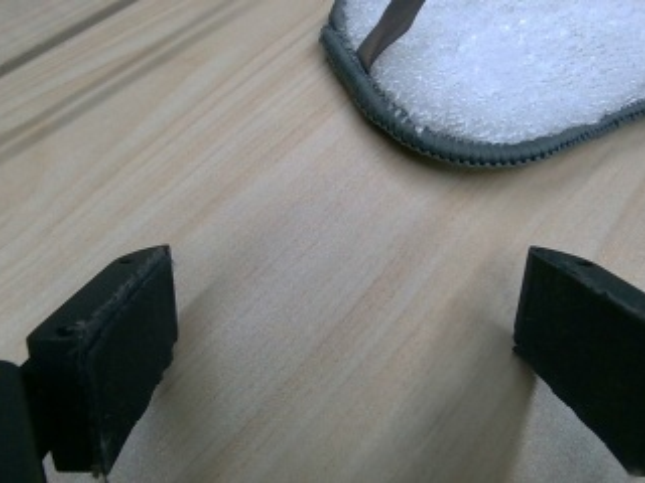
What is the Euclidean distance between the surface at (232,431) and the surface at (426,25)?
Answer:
around 12.3 cm
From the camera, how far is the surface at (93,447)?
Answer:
around 6.1 cm
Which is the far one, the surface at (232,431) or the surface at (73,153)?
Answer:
the surface at (73,153)
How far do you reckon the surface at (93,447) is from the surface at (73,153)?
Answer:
around 9.5 cm
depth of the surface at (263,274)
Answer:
around 11.1 cm
